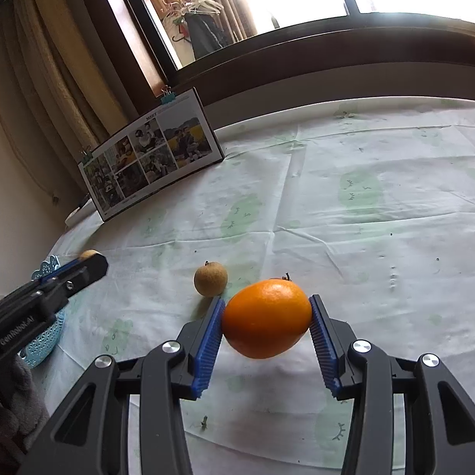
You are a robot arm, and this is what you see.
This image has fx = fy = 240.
**If this photo were converted to a disparity image with closer points shown lighter, which would be lighter, the small brown round fruit at column 211, row 276 or the orange fruit at column 267, row 316?**
the orange fruit

**Suppose I mirror this picture across its horizontal axis. Would the pale green-patterned cloth at column 427, row 219 then appear on the right or left?**
right

